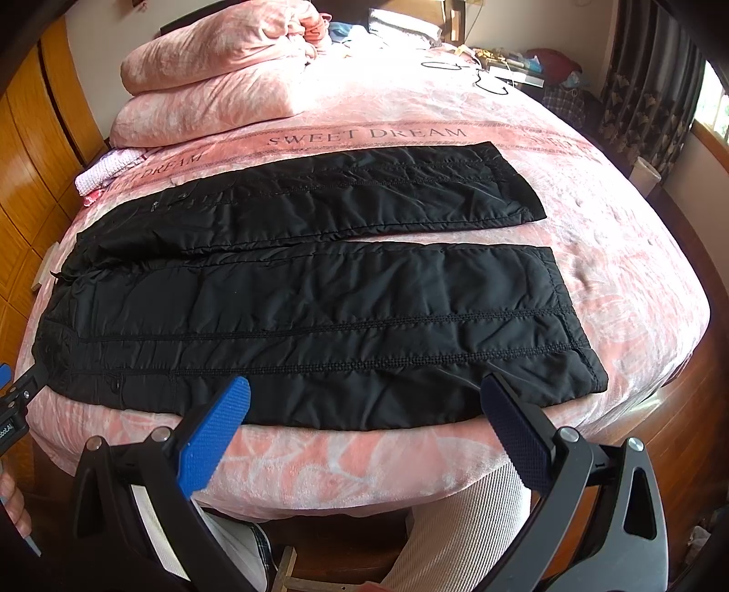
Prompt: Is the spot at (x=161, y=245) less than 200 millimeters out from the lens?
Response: No

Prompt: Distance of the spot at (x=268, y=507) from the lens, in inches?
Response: 7.9 inches

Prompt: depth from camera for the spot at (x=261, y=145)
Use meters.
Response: 0.487 meters

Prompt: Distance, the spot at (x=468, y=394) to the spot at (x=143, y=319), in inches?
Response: 14.8 inches

